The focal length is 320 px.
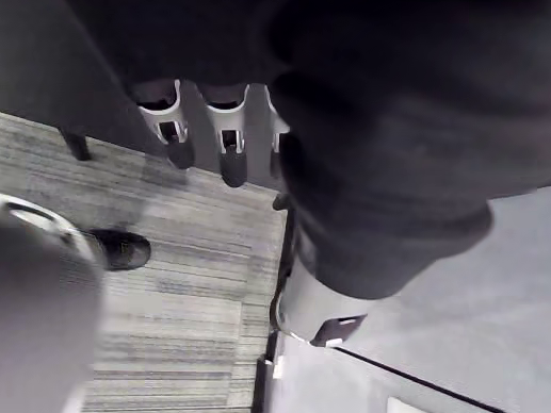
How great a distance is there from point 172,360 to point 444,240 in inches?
25.44

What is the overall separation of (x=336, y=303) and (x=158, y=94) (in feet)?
0.313

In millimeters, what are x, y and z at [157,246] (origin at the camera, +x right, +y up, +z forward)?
(-225, -77, 604)

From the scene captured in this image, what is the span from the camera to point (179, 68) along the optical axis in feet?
0.277

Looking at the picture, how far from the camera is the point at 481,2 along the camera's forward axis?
3.9cm

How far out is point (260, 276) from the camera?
701 mm

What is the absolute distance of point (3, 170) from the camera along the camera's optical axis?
507 millimetres

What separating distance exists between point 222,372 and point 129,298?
242mm

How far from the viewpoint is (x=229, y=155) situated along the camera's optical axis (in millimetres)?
185

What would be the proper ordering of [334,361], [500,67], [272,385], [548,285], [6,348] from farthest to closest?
[272,385] → [334,361] → [548,285] → [6,348] → [500,67]

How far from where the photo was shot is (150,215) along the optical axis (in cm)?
60.4

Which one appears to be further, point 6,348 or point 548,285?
point 548,285

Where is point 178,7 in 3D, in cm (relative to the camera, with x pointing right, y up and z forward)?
(-2.0, 4.1, 6.8)

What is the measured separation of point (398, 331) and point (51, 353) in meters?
0.395

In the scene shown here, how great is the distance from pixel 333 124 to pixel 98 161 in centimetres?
60.7

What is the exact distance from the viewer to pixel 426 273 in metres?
0.399

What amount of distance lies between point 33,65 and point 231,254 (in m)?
0.465

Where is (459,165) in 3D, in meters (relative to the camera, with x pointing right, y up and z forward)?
(0.031, 0.007, 0.056)

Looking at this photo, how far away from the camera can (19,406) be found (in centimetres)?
11.3

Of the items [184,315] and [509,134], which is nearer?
[509,134]

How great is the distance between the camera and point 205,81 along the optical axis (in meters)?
0.085

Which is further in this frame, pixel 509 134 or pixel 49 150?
pixel 49 150

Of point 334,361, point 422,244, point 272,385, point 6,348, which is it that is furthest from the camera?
point 272,385
